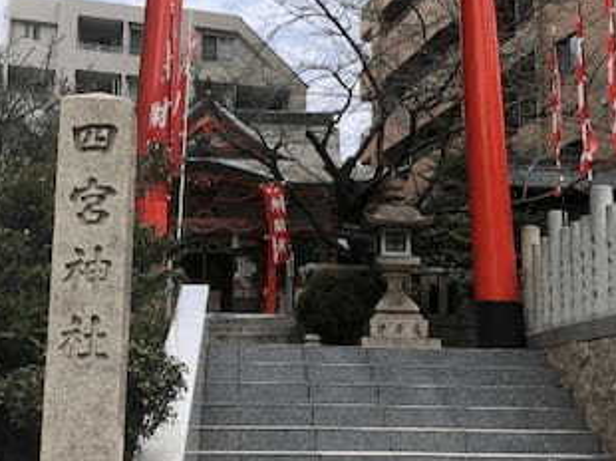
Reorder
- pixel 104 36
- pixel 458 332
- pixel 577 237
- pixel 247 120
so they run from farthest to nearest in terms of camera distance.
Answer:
pixel 104 36
pixel 247 120
pixel 458 332
pixel 577 237

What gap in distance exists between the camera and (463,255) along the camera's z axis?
16153mm

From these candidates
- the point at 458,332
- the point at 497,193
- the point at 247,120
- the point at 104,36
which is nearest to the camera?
the point at 497,193

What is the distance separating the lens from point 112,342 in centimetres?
416

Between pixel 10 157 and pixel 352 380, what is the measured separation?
4.24 metres

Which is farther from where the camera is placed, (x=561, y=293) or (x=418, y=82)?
(x=418, y=82)

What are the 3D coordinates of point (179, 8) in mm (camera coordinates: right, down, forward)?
(-1782, -3076, 12351)

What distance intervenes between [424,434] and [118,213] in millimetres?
4551

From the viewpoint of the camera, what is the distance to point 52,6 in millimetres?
45381

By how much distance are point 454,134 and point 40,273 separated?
36.9ft

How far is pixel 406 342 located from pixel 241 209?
1019cm

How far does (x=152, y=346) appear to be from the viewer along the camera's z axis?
558 cm

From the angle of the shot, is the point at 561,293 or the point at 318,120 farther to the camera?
the point at 318,120

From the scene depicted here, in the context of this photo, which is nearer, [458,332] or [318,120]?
[458,332]

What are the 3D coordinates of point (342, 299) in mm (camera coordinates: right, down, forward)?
(496, 983, 12678)

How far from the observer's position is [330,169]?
49.0ft

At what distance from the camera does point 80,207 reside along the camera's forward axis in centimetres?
430

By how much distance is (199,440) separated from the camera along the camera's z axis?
7.69m

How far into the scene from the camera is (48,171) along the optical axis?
604 cm

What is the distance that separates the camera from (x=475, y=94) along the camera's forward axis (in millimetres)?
11850

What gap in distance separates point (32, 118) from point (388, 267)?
6.18 meters

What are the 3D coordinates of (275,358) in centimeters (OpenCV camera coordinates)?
(-35, 136, 936)

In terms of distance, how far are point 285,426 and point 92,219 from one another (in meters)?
4.30
